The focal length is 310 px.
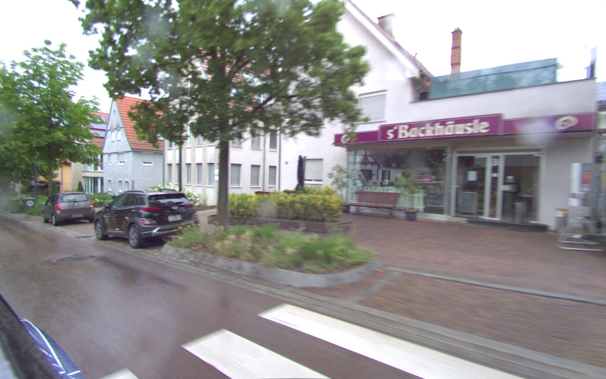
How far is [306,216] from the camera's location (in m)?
10.4

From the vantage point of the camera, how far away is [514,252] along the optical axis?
651 cm

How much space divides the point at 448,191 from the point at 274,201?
605 centimetres

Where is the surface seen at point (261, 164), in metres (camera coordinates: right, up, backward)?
(-2.73, 1.77, -23.52)

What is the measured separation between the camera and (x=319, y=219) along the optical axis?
33.9 feet

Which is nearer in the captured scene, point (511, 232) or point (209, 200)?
point (511, 232)

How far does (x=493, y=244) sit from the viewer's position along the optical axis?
717cm

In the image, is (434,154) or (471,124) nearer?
(471,124)

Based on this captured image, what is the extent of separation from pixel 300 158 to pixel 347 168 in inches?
87.3

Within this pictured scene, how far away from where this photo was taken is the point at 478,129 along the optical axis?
9.66 m

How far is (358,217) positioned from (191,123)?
21.9 feet

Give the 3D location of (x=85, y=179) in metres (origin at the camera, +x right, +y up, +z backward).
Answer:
(-26.93, 1.06, -39.84)

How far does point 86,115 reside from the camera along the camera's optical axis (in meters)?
20.7

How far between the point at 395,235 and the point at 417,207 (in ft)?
11.0

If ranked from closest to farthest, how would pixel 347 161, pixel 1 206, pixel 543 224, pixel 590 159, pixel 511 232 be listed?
pixel 590 159, pixel 511 232, pixel 543 224, pixel 347 161, pixel 1 206

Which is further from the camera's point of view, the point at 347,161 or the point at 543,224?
the point at 347,161

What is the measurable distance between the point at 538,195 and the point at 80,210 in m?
18.9

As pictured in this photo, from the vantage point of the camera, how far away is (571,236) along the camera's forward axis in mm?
8079

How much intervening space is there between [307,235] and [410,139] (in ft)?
16.5

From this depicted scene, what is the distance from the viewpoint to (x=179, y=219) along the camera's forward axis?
8.82 m

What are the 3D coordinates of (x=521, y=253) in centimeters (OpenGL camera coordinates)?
(459, -129, -648)

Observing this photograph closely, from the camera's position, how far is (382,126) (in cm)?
1173

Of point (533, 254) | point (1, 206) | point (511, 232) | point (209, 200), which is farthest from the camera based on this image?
point (1, 206)
